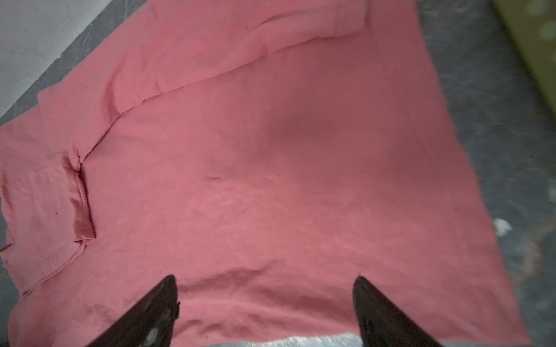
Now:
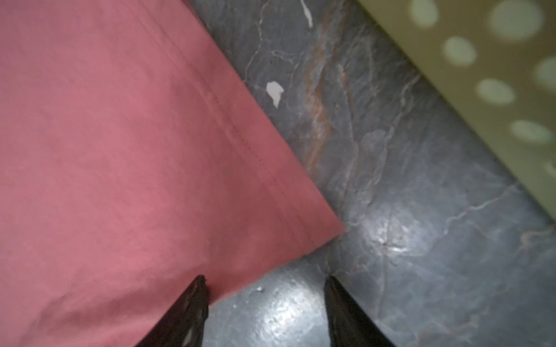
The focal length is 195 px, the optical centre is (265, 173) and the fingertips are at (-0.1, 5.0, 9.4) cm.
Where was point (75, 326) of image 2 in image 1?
[270, 298]
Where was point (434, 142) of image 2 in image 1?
out of view
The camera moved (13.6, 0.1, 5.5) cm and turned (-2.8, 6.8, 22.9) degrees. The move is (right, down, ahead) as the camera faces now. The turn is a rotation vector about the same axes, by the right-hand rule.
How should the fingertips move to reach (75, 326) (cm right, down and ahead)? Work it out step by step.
Same point in image 1: (270, 298)
Lens distortion: small
Without the rotation = (270, 298) rotated by (2.8, -6.8, -22.9) degrees = (292, 277)
Parallax in x = 292 - 75 = 217 px
Pixels from centre = 292 - 265 = 27 px
Depth = (focal length × move right - pixels from centre × move ahead) / parallax = (195 × 13.6 - 27 × 5.5) / 217 = (2652 - 148.5) / 217 = 2503.5 / 217 = 11.5 cm
Right of the camera ≈ -11.3 cm
Down from the camera ≈ 8.5 cm
From the fingertips = (right, down, depth) - fingertips = (-11.3, 8.5, 11.5) - (-0.1, 5.0, 9.4) = (-11.2, 3.5, 2.1) cm
Between the fingers? no
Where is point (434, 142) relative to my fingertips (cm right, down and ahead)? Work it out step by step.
Same point in image 1: out of view, so can't triangulate
Depth ≈ 8.0 cm
Right of the camera = (x - centre x) × depth / focal length = (434 - 265) × 8.0 / 195 = 6.9 cm
Down from the camera = (y - centre y) × depth / focal length = (142 - 173) × 8.0 / 195 = -1.3 cm
From the fingertips = (right, down, depth) - fingertips = (6.9, -1.3, 8.0) - (-0.1, 5.0, 9.4) = (7.0, -6.3, -1.4) cm
Between the fingers? no
